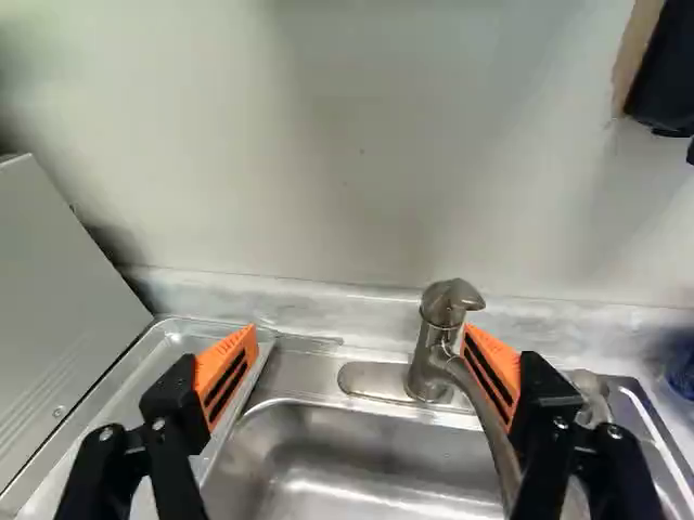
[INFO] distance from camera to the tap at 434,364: 28.7 centimetres
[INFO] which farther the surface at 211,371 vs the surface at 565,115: the surface at 565,115
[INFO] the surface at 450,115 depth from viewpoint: 25.8 centimetres
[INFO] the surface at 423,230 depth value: 34.2 centimetres
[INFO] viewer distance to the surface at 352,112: 27.0 centimetres
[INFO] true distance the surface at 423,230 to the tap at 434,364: 16.8 centimetres
